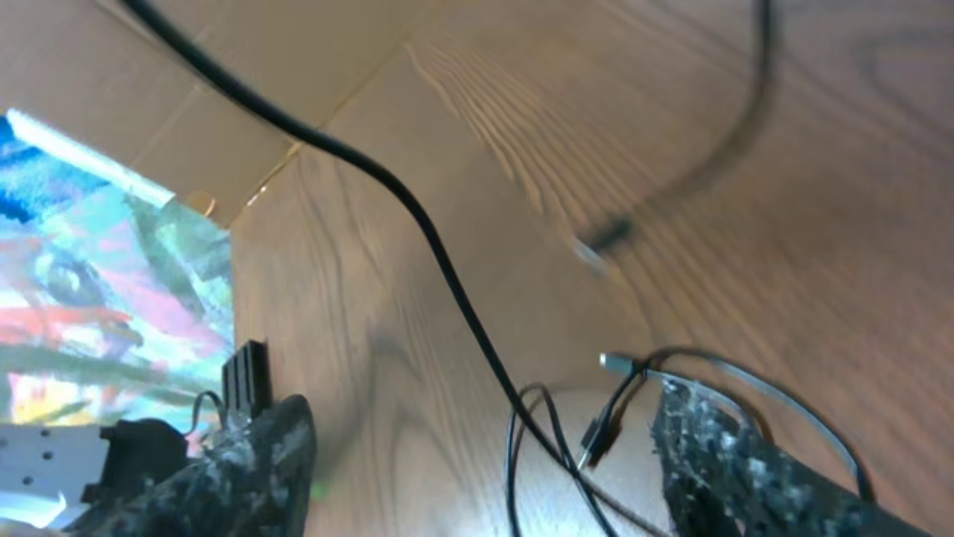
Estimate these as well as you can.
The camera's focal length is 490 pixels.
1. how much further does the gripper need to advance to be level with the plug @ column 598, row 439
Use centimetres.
17.9 cm
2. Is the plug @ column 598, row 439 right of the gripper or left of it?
right
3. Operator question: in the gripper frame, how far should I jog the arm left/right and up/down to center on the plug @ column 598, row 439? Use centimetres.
8.4 cm right, 17.2 cm down
